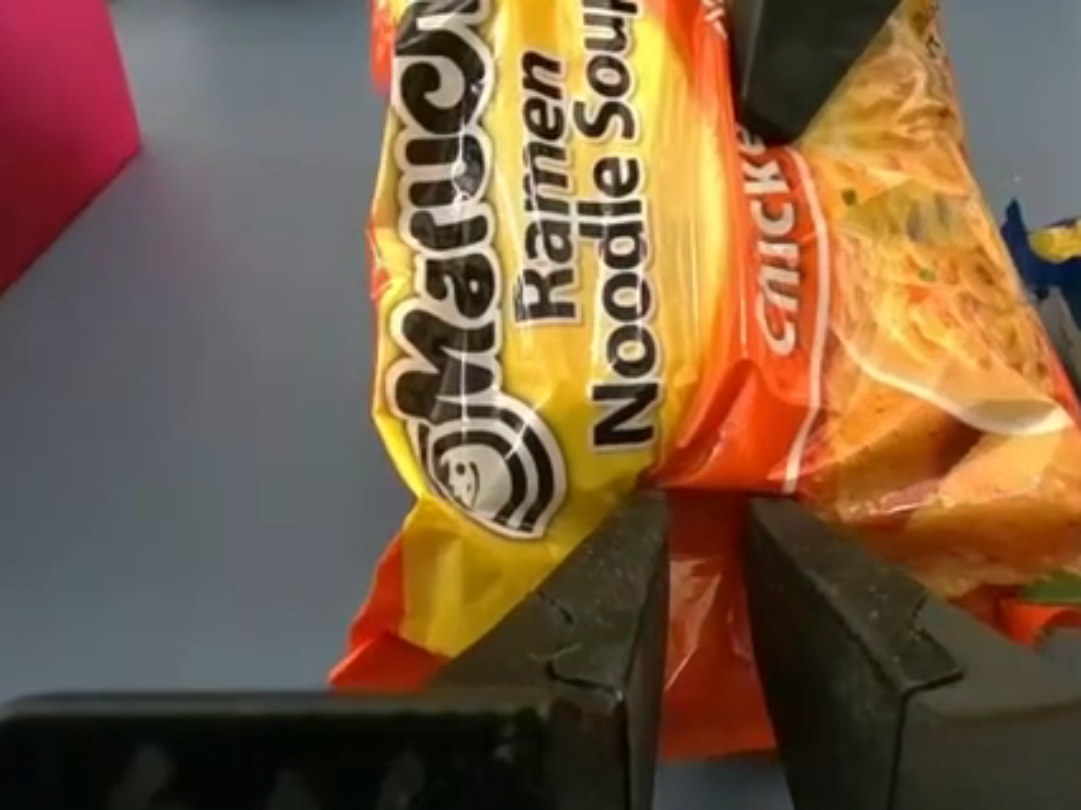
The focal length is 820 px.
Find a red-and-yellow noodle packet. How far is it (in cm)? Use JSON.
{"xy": [706, 316], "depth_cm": 10.4}
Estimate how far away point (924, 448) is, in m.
0.105
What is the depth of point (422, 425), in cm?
10.2
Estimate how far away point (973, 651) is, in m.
0.064
